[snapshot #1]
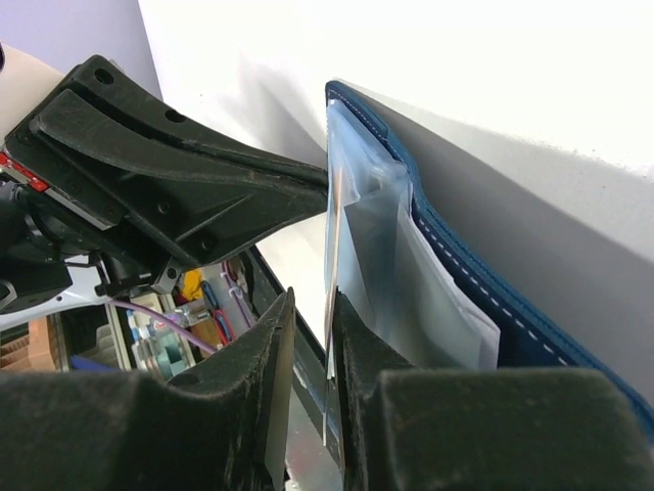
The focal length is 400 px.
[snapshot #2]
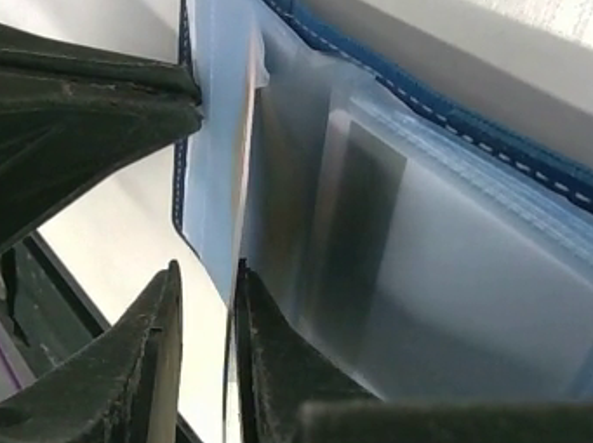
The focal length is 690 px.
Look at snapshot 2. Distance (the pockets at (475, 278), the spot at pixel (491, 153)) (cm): 2
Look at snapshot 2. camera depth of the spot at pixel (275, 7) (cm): 15
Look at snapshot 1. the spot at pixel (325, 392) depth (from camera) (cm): 34
